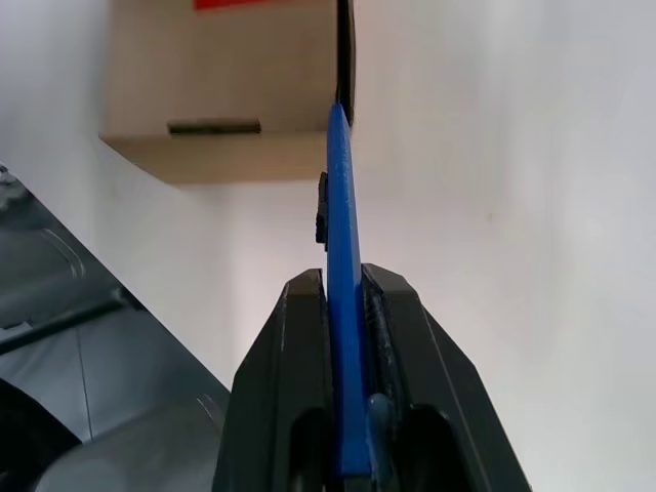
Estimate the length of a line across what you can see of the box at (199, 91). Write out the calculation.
True size: about 9.7 cm
Opposite edges: (107, 91), (351, 91)
Size in pixels = 351 - 107 = 244 px
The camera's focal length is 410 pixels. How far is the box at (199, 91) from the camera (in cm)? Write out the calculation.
Depth = focal length * true size / size in pixels = 410 * 9.7 / 244 = 16.3 cm
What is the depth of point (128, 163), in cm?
22.0
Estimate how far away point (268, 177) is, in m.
0.20
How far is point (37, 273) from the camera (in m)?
0.40
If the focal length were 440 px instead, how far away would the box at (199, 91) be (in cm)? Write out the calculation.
Depth = focal length * true size / size in pixels = 440 * 9.7 / 244 = 17.5 cm
